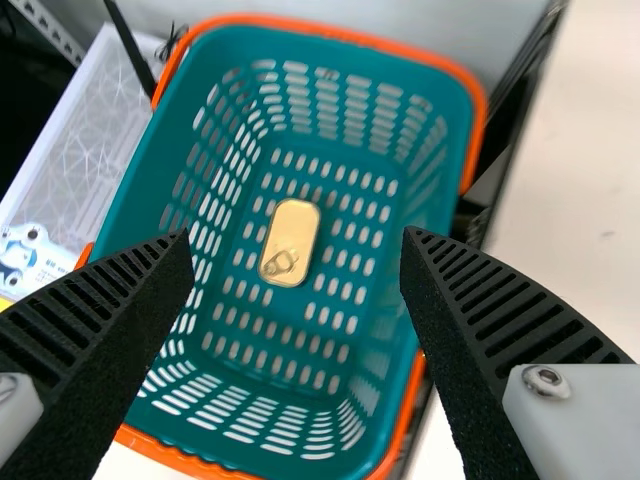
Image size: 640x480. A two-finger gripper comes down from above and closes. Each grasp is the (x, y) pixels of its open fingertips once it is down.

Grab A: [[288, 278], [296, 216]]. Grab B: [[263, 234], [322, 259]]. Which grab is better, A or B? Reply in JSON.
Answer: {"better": "B", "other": "too_narrow"}

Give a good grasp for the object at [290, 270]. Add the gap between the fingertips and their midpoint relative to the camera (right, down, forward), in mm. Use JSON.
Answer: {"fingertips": [[262, 240], [323, 253]], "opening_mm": 79, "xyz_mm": [-34, 16, 485]}

